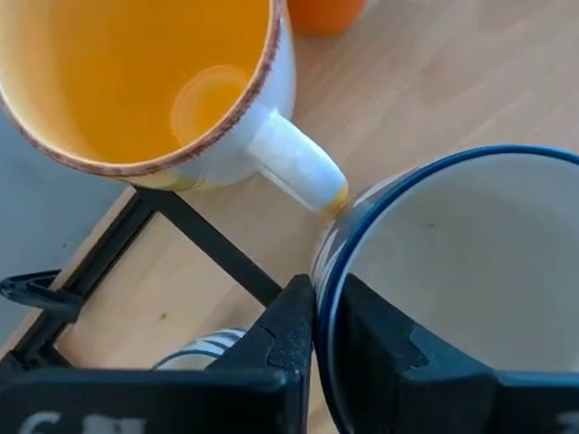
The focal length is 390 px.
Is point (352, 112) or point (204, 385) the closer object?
point (204, 385)

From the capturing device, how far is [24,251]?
1259 millimetres

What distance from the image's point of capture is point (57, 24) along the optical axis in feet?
0.491

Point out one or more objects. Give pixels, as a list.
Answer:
- yellow mug [136, 84]

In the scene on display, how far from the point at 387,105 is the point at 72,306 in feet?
1.090

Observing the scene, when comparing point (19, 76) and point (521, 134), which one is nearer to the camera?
point (19, 76)

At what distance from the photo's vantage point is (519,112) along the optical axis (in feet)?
1.101

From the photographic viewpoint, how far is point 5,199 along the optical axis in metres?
1.285

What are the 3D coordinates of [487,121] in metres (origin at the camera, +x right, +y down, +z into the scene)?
(0.171, -0.083, 0.338)

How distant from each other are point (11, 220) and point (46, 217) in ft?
0.430

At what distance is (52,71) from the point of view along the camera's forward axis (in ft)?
0.492

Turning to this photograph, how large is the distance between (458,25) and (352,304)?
0.348 metres

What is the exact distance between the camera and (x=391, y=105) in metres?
0.348

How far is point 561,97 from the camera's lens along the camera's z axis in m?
0.332

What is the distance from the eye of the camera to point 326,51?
1.169 feet

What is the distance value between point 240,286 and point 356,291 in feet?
0.892

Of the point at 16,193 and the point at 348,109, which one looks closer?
the point at 348,109

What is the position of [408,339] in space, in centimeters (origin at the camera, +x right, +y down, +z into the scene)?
(2.1, 2.1, 6.8)
